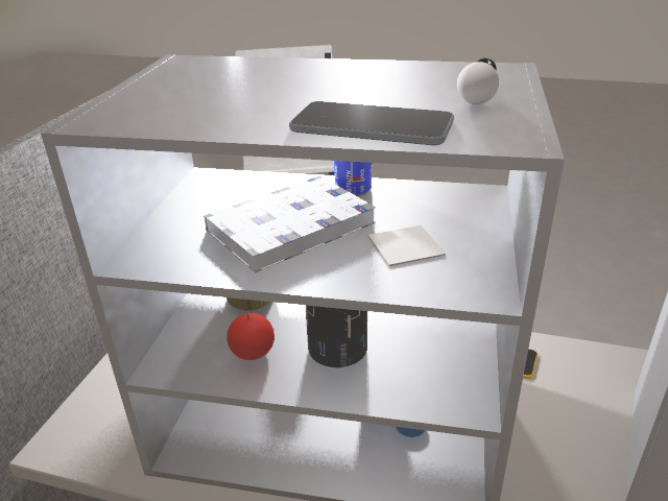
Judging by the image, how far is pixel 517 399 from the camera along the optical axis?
2.195 ft

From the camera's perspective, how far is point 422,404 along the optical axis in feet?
2.436

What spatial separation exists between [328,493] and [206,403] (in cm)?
26.4

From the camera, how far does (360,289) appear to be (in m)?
0.657

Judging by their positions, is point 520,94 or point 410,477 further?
point 410,477

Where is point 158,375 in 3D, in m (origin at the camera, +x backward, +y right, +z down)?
(-0.799, -0.233, 0.165)

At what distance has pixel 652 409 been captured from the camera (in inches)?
30.45

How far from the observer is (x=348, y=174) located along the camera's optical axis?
822 mm

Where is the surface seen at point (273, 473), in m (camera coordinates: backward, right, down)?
(-0.868, -0.086, 0.320)

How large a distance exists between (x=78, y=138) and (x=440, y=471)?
64.6 cm

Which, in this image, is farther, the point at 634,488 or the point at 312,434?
the point at 312,434

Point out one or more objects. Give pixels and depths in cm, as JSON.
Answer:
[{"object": "tile", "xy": [406, 245], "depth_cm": 72.5}, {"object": "phone", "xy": [374, 122], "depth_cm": 58.0}, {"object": "book", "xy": [288, 221], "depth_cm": 74.1}, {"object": "bulb", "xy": [478, 81], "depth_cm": 61.1}]

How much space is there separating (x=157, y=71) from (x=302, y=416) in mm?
555

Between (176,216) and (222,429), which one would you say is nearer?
(176,216)

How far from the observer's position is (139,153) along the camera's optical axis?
77.3 centimetres

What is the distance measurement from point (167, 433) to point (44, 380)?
27.3cm

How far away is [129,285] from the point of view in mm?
691

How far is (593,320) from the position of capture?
2328 mm
